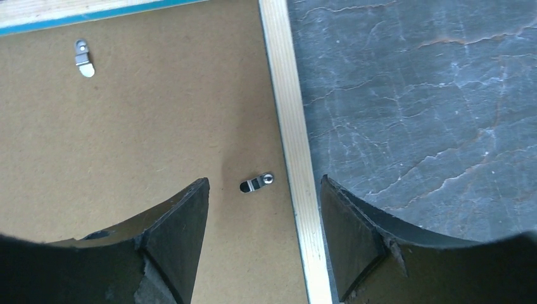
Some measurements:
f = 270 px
* **the small metal clip at (84, 64) z distance from camera:** 6.6 inches
* **TCP lateral offset to the small metal clip at (84, 64):** Left: 4.4 inches
* **the wood strip at (275, 14) approach-axis distance ahead of gripper:** 3.6 inches
